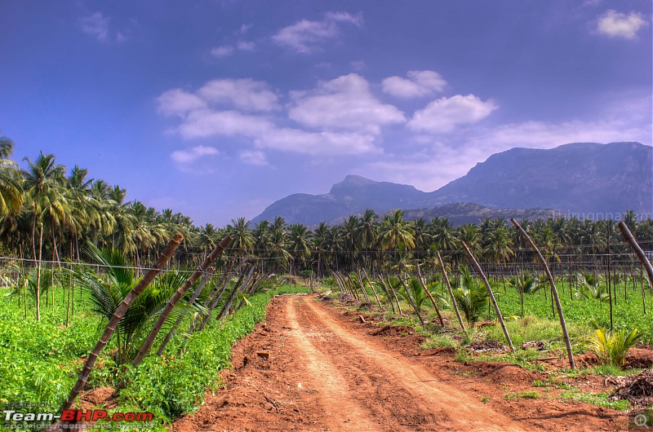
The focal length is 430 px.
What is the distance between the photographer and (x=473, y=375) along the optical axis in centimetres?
965

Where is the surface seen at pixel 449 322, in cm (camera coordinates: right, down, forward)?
(481, 417, 1700)

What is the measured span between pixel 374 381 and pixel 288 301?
101ft

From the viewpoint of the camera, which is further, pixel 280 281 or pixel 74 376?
pixel 280 281

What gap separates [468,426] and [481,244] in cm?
6516

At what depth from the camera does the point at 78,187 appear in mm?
44656

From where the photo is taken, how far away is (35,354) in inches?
309

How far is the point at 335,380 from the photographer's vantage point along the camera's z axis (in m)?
9.62

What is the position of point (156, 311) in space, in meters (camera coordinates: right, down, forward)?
(-2.59, 1.46, 6.62)

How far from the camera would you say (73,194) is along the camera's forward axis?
129 feet

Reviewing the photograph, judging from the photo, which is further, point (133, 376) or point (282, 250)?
point (282, 250)

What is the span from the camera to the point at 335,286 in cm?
5750

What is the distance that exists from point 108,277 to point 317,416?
3.87 metres

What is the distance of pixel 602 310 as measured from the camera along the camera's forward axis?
1798 centimetres

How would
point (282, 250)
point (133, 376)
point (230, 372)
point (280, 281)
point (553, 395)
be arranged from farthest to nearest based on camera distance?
point (282, 250)
point (280, 281)
point (230, 372)
point (553, 395)
point (133, 376)

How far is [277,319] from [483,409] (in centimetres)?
1691

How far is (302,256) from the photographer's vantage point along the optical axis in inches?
3009

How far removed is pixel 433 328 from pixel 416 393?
820 cm

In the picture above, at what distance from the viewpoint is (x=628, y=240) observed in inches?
265

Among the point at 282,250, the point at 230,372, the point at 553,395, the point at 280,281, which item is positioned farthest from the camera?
the point at 282,250

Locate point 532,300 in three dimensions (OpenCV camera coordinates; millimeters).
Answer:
(13036, 5343, 27453)

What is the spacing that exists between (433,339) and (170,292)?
981 centimetres

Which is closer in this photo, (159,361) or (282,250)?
(159,361)
